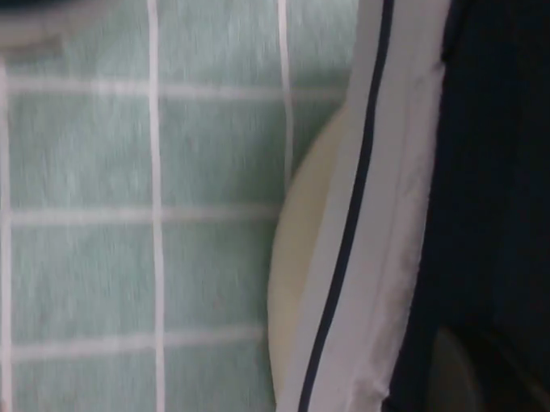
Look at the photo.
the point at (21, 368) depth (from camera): 21.6 cm.
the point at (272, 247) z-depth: 25.2 cm.
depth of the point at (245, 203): 24.9 cm.
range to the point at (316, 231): 23.1 cm.
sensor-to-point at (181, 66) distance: 24.0 cm.
